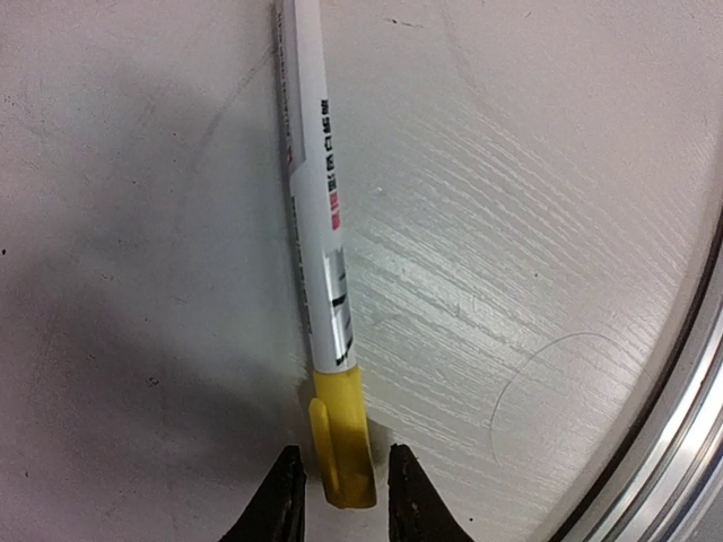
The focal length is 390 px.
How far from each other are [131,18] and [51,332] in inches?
3.60

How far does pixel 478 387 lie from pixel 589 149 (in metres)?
0.079

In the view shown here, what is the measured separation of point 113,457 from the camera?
89 mm

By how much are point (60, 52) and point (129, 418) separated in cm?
10.9

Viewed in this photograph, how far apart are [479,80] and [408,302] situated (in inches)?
2.48

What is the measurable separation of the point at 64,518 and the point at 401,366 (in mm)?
131

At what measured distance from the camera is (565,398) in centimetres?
10.4

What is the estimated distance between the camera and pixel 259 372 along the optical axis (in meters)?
0.092

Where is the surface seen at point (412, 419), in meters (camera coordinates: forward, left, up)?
(0.098, -0.017, -0.042)

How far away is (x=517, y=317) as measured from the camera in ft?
0.326

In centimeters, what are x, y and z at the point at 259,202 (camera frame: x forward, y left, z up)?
(8.9, 2.2, 1.5)

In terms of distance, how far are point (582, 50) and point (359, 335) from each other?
0.374 feet

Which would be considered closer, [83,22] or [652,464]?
[83,22]

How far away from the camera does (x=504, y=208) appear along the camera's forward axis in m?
0.096

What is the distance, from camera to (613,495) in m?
0.103

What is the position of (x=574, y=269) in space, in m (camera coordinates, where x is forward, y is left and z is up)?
(0.101, -0.065, -0.002)

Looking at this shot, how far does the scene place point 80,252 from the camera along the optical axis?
0.278 feet

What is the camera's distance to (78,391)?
8.7 centimetres

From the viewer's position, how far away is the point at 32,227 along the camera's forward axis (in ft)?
0.269
